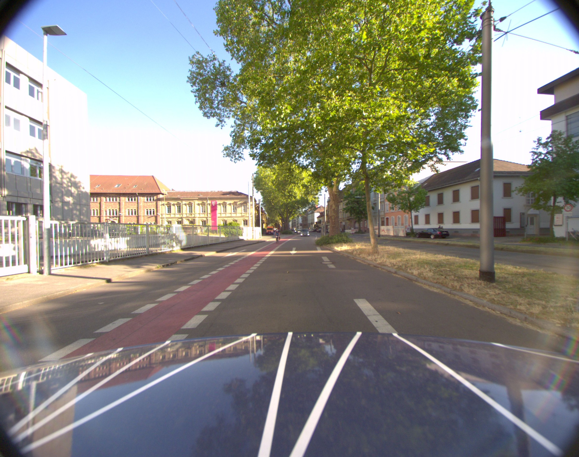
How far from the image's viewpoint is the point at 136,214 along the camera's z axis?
52865 mm

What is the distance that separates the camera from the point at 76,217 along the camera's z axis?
92.7 feet

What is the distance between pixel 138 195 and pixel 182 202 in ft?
37.0

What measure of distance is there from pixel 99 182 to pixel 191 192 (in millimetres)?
23603

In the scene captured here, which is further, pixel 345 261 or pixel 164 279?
pixel 345 261

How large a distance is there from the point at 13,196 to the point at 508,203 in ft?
188

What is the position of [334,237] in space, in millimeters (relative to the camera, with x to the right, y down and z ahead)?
(3839, 583, 17824)

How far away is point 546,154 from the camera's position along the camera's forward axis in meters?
17.0

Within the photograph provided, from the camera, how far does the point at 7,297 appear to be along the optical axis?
210 inches

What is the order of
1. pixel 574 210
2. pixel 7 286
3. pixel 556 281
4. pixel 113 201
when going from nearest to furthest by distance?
pixel 556 281 → pixel 7 286 → pixel 574 210 → pixel 113 201

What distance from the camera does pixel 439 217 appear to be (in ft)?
111

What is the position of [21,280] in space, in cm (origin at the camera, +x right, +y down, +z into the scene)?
(-890, 164, 671)

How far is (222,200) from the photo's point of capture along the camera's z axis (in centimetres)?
5456

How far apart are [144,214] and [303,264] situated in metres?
58.7

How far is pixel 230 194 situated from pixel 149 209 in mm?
21007

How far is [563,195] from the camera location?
1567 centimetres

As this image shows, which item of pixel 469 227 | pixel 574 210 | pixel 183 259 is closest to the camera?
pixel 183 259

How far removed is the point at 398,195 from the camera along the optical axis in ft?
120

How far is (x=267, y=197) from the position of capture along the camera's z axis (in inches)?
2326

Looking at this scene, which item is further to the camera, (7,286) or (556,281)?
(7,286)

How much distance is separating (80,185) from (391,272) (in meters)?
40.8

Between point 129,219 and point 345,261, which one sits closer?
point 345,261

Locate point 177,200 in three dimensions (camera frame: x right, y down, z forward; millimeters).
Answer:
(-29916, -8114, 53650)
